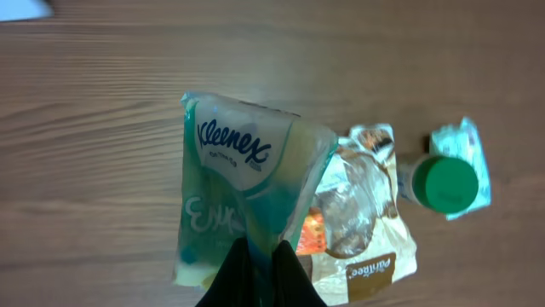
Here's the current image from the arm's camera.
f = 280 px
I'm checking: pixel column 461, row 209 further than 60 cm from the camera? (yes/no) no
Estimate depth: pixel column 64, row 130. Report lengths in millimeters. Somewhere near 332 mm.
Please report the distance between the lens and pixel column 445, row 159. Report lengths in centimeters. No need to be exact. 30 cm, roughly.
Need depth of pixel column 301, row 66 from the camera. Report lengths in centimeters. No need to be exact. 36 cm, roughly.
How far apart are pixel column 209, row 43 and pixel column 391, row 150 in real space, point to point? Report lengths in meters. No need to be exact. Somewhere around 0.27 m.
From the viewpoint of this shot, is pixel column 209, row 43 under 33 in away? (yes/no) yes
